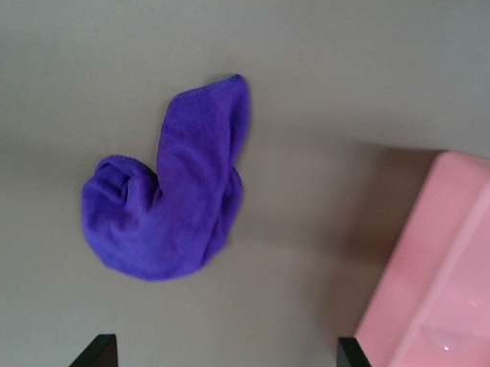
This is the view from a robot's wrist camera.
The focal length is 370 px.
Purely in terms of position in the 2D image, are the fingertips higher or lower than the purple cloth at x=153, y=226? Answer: The fingertips are lower in the 2D image.
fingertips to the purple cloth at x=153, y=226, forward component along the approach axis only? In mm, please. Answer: About 183mm, forward only.
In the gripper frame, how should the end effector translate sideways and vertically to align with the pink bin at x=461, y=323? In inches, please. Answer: Move the gripper 10in right and 4in down.
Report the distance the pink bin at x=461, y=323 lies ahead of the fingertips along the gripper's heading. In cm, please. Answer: Roughly 26cm ahead of the tips.
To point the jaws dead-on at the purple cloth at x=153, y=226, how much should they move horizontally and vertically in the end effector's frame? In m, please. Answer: The gripper should go 0.08m left and 0.02m up.
